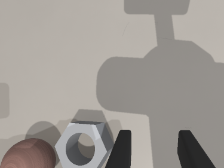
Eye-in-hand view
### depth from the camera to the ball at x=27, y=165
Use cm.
15.6 centimetres

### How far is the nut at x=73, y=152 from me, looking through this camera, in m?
0.173 metres

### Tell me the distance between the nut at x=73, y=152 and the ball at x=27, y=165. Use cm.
3.4 centimetres

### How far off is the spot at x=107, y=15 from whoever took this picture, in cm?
18.7 centimetres

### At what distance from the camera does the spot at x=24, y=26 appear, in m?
0.215 metres

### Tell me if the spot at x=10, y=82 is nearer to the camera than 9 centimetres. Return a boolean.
False

